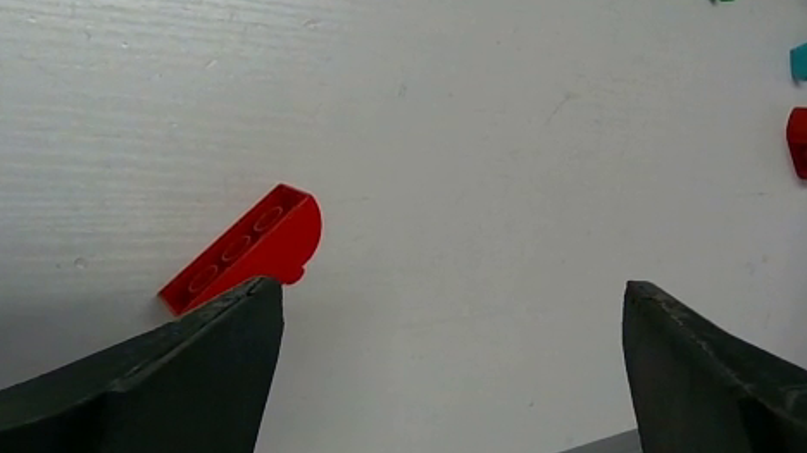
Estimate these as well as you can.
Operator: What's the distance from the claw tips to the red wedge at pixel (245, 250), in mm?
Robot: 122 mm
